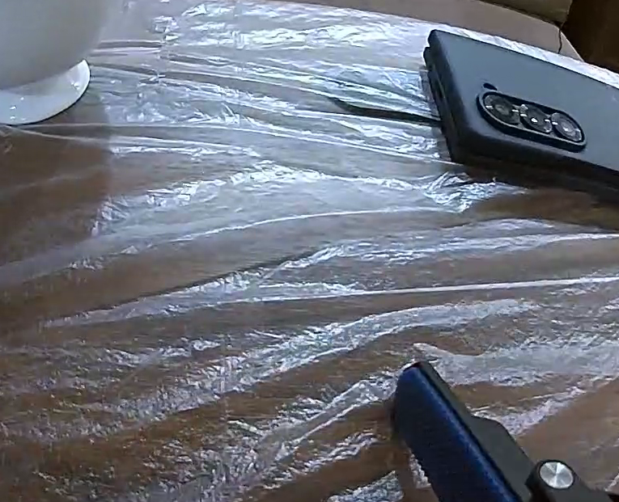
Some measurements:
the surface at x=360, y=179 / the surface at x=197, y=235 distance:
0.054 m.
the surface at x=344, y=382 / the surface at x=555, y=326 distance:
0.071 m.
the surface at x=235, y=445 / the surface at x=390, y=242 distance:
0.070 m.
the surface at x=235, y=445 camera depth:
0.101 m.
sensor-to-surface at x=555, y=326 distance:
0.137 m.
